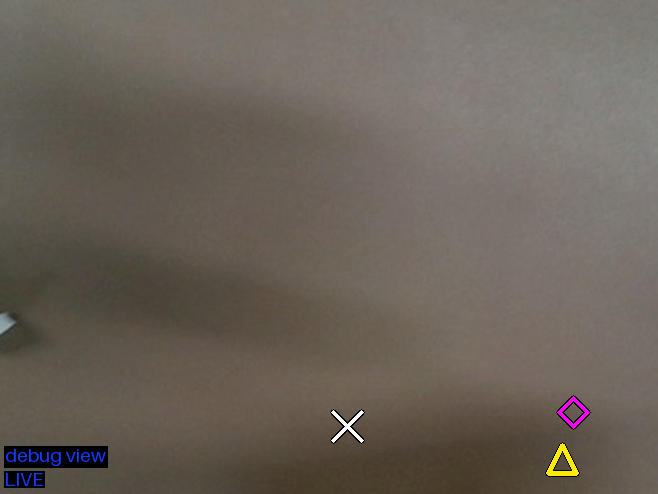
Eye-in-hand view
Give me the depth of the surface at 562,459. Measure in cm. 36.7 cm
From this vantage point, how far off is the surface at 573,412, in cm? 36.1 cm
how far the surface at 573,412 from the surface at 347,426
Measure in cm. 12.2 cm
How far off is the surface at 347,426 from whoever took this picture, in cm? 36.6 cm
